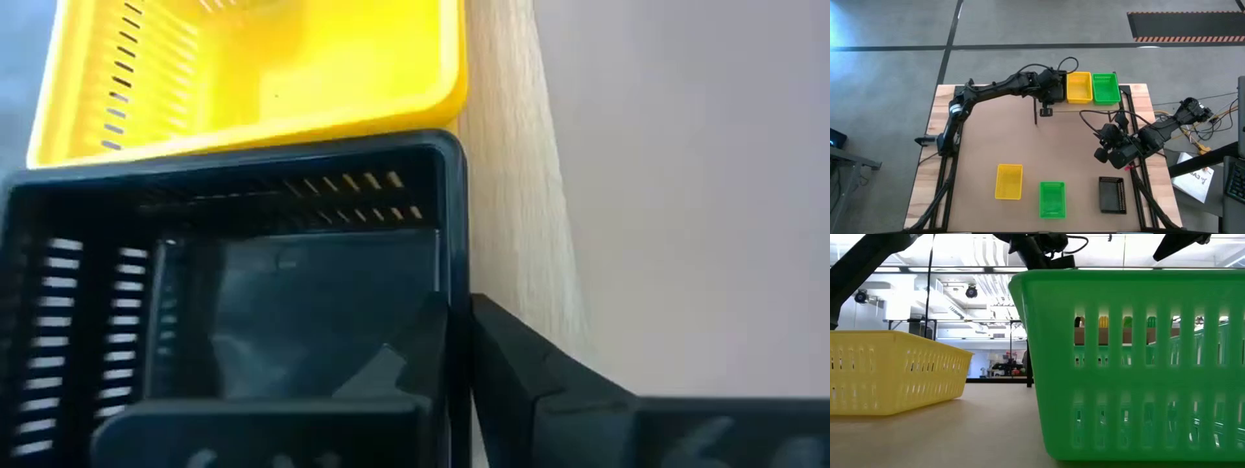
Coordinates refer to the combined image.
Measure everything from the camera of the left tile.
Is the black basket @ (234, 299) inside 25cm of the manipulator's finger tips? Reply YES or NO.
Answer: YES.
